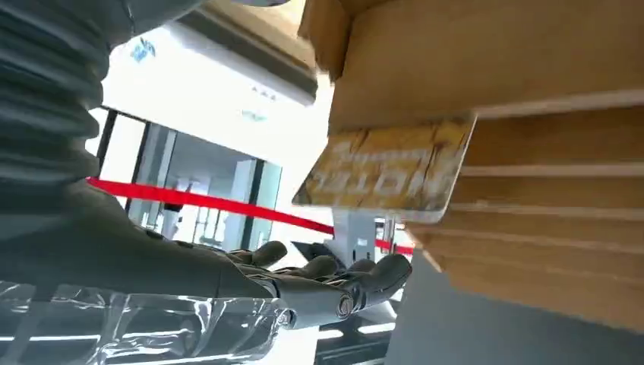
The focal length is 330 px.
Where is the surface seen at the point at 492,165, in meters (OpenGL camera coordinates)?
(0.058, 0.007, -0.112)

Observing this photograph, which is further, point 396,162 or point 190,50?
point 190,50

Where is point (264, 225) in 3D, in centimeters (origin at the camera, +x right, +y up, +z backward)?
(-66.9, -46.4, -376.8)

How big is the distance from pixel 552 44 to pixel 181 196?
1.205 m

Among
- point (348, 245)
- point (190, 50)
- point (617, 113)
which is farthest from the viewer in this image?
point (348, 245)

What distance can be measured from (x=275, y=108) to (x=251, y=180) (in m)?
4.066

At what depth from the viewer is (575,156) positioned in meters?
0.097

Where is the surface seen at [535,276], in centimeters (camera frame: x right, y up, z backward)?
(11.6, -5.0, -17.8)

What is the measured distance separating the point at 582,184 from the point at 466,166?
0.134 feet

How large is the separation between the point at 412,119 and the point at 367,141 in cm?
1.7

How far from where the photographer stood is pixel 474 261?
0.200 meters

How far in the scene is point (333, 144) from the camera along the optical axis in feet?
0.412

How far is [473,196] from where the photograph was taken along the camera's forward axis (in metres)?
0.137

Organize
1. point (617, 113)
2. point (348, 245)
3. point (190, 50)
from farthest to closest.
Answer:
point (348, 245) > point (190, 50) > point (617, 113)

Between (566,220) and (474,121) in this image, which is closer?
(474,121)

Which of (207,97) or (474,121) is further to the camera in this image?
(207,97)

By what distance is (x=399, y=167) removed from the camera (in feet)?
0.320

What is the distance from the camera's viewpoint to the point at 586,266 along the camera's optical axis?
0.144 metres

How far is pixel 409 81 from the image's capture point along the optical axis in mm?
111

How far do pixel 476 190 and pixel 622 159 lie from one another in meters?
0.052

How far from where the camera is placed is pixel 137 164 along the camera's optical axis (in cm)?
299.0

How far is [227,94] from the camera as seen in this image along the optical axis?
0.820 feet

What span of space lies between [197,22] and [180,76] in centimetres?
5.2
